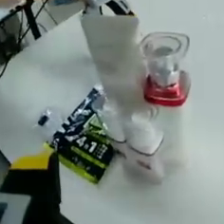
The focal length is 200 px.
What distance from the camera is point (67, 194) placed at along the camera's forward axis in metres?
0.26

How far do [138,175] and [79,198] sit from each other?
0.09m

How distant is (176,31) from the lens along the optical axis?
17.88 inches

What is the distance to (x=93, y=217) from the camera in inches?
8.93

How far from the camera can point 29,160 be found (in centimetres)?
10.5

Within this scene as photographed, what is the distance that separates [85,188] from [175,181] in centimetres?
11.6

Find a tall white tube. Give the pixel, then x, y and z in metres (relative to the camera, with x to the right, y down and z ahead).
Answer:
[108,51], at (-0.004, -0.051, 0.166)

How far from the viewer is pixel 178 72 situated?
15.0 cm

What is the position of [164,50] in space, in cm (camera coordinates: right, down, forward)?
(3.9, -4.5, 14.0)

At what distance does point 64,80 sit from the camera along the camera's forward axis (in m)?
0.42

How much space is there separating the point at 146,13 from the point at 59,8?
3161 mm

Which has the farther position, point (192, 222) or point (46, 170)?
point (192, 222)

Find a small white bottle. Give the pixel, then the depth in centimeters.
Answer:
[146, 143], 17.3 centimeters

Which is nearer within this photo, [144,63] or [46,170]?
[46,170]

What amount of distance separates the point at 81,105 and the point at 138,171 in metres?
0.17

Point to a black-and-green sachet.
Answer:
[85,141]

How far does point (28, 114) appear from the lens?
0.38 m

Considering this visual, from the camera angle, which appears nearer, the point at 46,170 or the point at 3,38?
the point at 46,170

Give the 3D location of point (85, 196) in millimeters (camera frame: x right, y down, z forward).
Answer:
(-42, 111, 249)

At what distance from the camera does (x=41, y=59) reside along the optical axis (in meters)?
0.52
